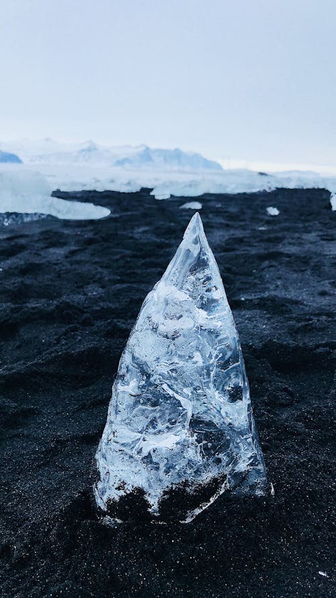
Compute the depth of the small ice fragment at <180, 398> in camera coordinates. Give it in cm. around 68.0 centimeters
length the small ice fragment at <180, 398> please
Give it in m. around 0.400 meters
